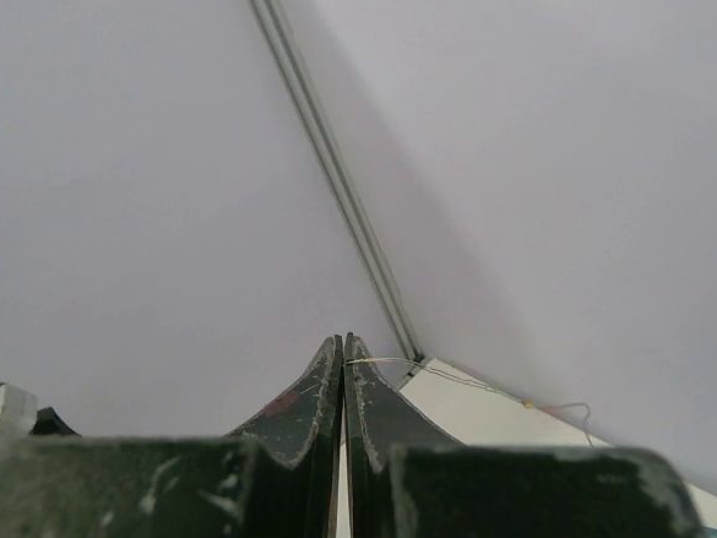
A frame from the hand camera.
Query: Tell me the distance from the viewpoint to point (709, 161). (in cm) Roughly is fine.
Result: 38
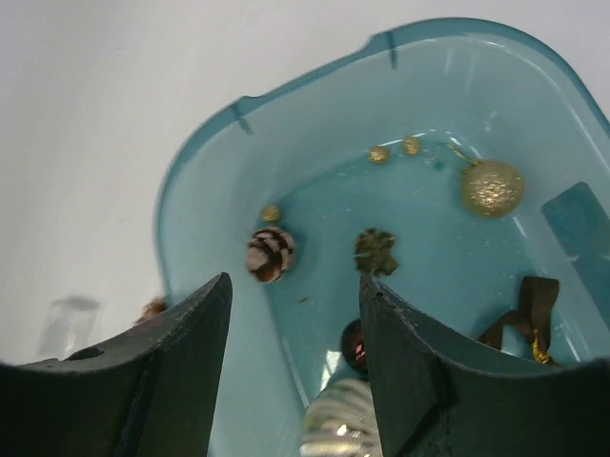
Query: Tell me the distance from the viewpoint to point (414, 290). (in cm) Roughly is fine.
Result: 26
